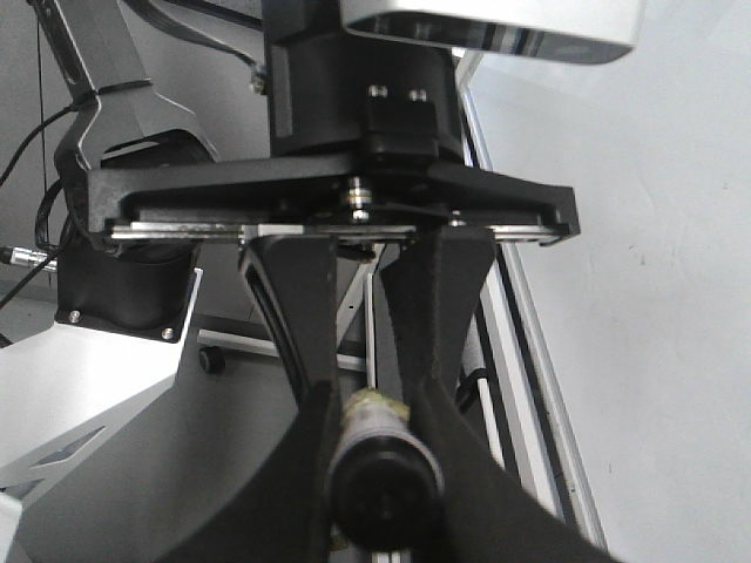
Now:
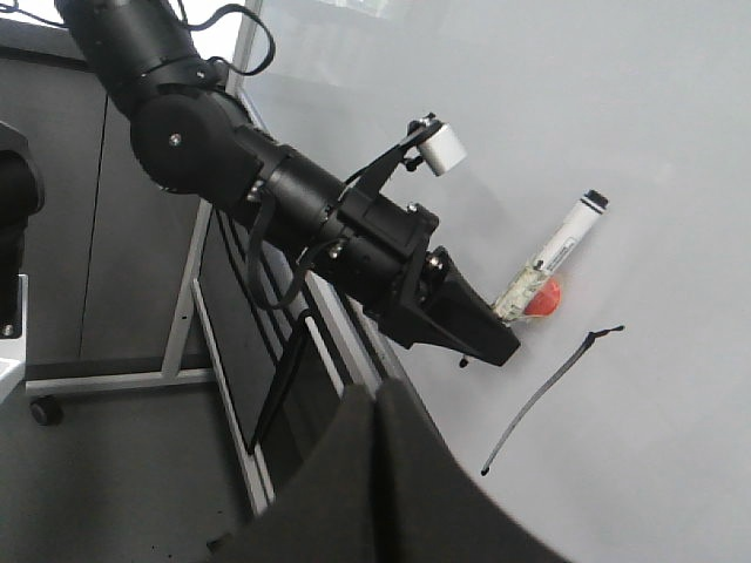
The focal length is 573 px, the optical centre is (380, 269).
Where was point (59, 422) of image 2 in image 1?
[220, 373]
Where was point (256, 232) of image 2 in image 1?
moved
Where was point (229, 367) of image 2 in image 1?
[382, 383]
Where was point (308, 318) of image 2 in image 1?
[481, 379]
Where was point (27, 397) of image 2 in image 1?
[197, 344]
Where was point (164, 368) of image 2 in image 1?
hidden
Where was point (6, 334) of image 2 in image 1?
[165, 338]
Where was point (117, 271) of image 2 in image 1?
hidden
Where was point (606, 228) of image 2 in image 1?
out of view
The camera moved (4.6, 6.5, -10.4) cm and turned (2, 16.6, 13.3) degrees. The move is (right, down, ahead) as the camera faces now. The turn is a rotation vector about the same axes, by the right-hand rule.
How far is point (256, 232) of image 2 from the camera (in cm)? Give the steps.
Same point in image 1: it moved, so can't triangulate
Depth ≈ 32.7 cm
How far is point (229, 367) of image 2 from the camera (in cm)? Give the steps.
Same point in image 1: (382, 383)
Lens distortion: small
With the camera's turn undone = (382, 383) rotated by (-2, -16.6, -13.3) degrees = (243, 424)
Parallax in y = 424 − 367 = 57 px
Pixels from centre = 424 − 269 = 155 px
Depth = (focal length × move down − pixels from centre × move ahead) / parallax = (573 × 6.5 − 155 × (-10.4)) / 57 = (3724.5 − (-1612)) / 57 = 5336.5 / 57 = 93.6 cm
